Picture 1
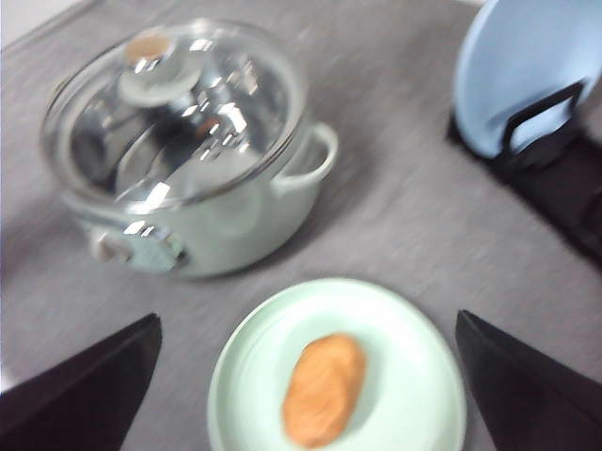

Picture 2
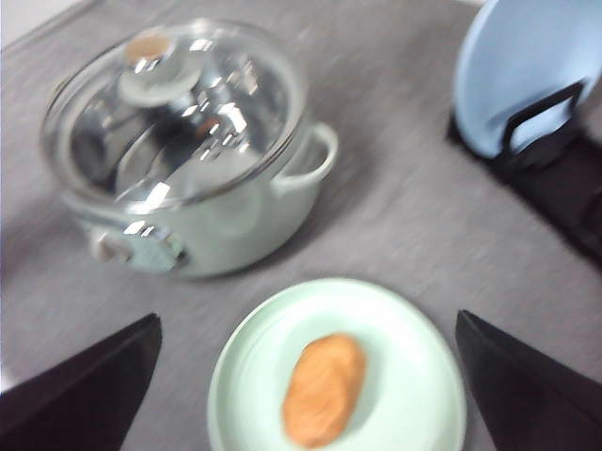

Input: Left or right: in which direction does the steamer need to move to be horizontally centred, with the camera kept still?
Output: Right
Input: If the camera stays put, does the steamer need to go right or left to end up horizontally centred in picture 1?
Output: Right
